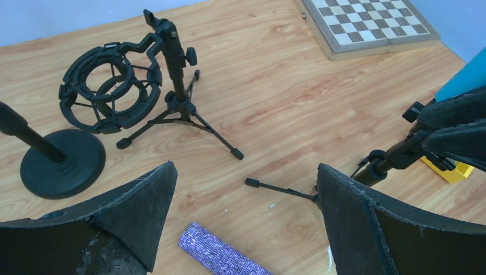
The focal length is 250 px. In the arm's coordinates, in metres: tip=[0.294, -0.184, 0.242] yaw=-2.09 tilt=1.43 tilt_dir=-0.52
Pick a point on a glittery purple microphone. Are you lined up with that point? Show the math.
Glittery purple microphone: pixel (222, 259)
Spot straight below the gripper: (233, 236)
Offset right in the picture ≈ -0.013 m
Offset up in the picture ≈ -0.033 m
Picture right, in the arm's axes = (cos(yaw), sin(yaw)) = (cos(-2.09), sin(-2.09)) = (-0.496, -0.868)
Picture up, in the arm's axes = (-sin(yaw), cos(yaw)) = (0.868, -0.496)
Move = offset right × picture right + offset up × picture up = -0.013 × (-0.496, -0.868) + (-0.033) × (0.868, -0.496) = (-0.022, 0.028) m
Target = tip + move = (0.294, -0.184) + (-0.022, 0.028) = (0.272, -0.156) m
Distance to move = √((-0.022)² + 0.028²) = 0.036 m
Lined up (within 0.02 m)? 0.036 ≥ 0.02, so no
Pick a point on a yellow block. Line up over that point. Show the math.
Yellow block: pixel (454, 176)
Spot straight below the gripper: (233, 236)
Offset right in the picture ≈ 0.362 m
Offset up in the picture ≈ 0.099 m
Picture right, in the arm's axes = (cos(yaw), sin(yaw)) = (cos(-2.09), sin(-2.09)) = (-0.496, -0.868)
Picture up, in the arm's axes = (-sin(yaw), cos(yaw)) = (0.868, -0.496)
Move = offset right × picture right + offset up × picture up = 0.362 × (-0.496, -0.868) + 0.099 × (0.868, -0.496) = (-0.094, -0.363) m
Target = tip + move = (0.294, -0.184) + (-0.094, -0.363) = (0.200, -0.547) m
Distance to move = √((-0.094)² + (-0.363)²) = 0.375 m
Lined up already (within 0.02 m)? 0.375 ≥ 0.02, so no
